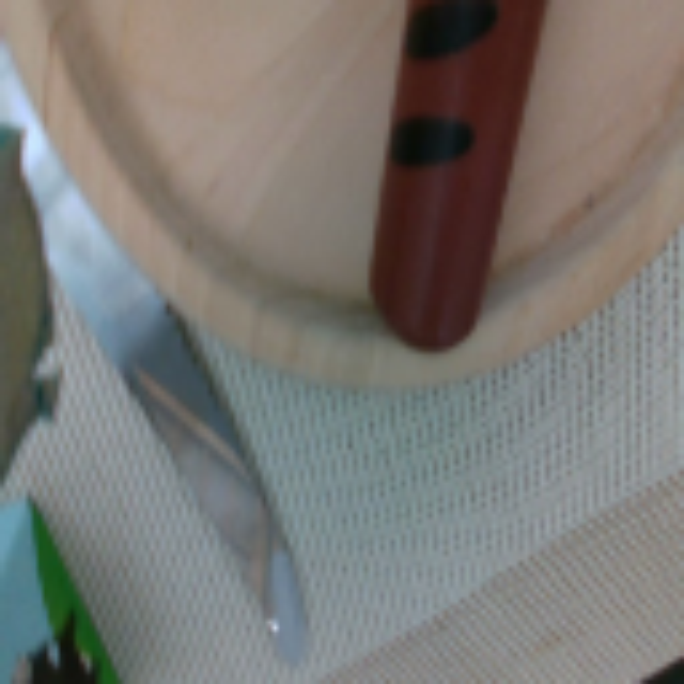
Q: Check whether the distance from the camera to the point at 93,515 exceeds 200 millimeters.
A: no
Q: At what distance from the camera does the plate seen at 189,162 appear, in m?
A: Maybe 0.119 meters.
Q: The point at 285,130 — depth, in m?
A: Around 0.118 meters.
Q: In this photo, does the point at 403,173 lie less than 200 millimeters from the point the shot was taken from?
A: yes
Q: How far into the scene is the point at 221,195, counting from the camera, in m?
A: It's 0.120 meters away.
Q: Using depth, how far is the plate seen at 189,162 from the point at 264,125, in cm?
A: Around 1.5 centimeters.
